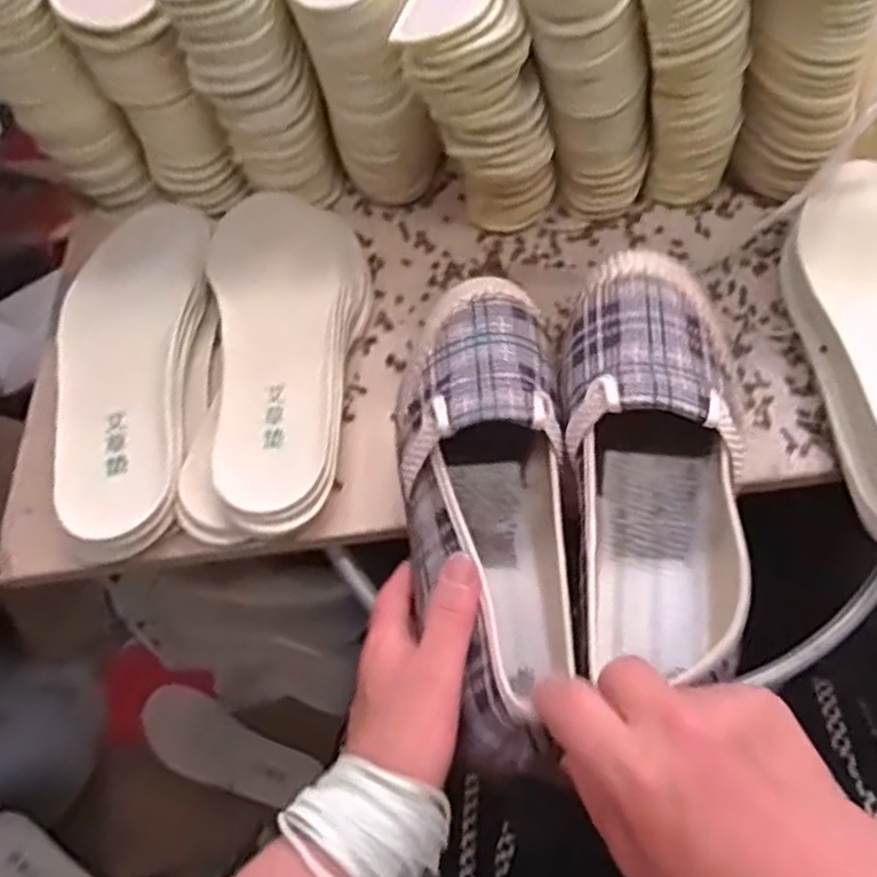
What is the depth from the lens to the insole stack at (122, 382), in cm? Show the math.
Edge pixels: (149, 205), (92, 561)
Physical size across the view ≈ 22.8 cm
Size in pixels = √((149 − 92)² + (561 − 205)²) = 361 px
Focal length ≈ 790 px
Depth = focal length × physical size / size in pixels = 790 × 22.8 / 361 = 49.9 cm
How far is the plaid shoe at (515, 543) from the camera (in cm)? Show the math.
Edge pixels: (468, 279), (500, 775)
Physical size across the view ≈ 24.6 cm
Size in pixels = √((500 − 468)² + (775 − 279)²) = 497 px
Depth = focal length × physical size / size in pixels = 790 × 24.6 / 497 = 39.1 cm
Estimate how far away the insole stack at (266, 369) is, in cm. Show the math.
Edge pixels: (297, 197), (254, 541)
Physical size across the view ≈ 22.7 cm
Size in pixels = √((297 − 254)² + (541 − 197)²) = 347 px
Depth = focal length × physical size / size in pixels = 790 × 22.7 / 347 = 51.7 cm
